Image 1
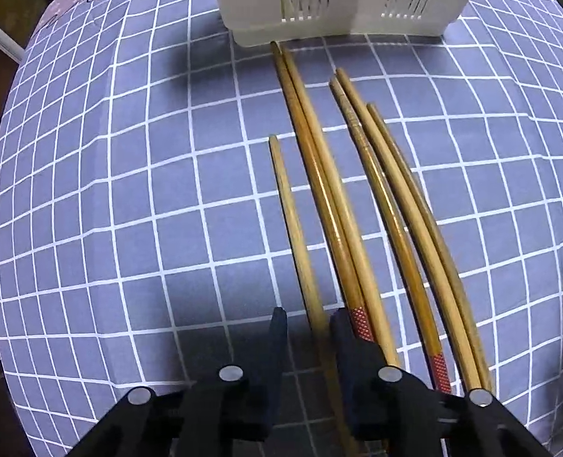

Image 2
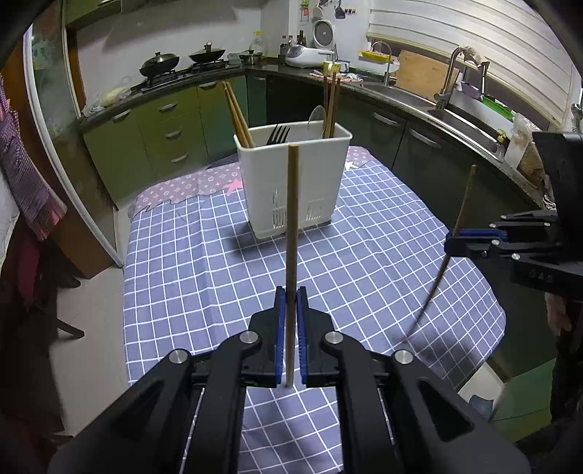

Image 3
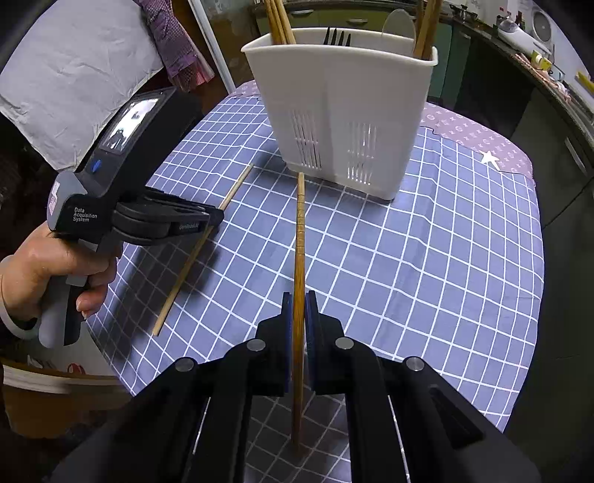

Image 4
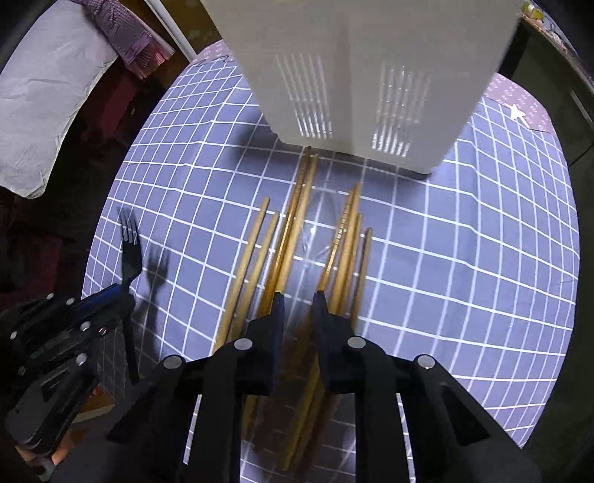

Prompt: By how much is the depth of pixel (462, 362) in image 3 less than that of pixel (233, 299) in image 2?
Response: 0.139 meters

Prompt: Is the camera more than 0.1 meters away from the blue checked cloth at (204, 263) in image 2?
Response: Yes

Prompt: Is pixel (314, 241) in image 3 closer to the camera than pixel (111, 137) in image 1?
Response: No

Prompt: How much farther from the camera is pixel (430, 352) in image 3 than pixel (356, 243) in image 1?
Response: 0.035 meters

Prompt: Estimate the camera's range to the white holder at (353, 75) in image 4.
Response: 0.088 meters

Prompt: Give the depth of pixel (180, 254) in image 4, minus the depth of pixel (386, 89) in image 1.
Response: 0.045 meters

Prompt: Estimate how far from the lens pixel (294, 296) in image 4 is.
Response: 0.158 meters

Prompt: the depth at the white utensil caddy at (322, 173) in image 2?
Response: 0.291 meters

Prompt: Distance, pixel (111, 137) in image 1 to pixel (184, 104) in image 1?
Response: 0.049 meters

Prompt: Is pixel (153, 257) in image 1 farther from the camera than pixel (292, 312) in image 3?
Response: Yes

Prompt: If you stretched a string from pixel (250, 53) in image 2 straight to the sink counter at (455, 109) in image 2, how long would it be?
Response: 1.635 meters

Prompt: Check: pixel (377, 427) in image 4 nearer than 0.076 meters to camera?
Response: Yes

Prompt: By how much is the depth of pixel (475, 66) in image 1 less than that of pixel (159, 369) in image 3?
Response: 0.058 meters

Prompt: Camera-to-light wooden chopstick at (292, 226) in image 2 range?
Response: 0.110 meters

